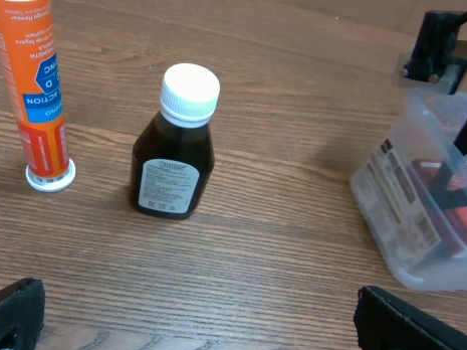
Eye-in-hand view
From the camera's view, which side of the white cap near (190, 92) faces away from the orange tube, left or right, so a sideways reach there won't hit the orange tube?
right
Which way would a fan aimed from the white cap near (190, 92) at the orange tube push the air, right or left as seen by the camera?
left
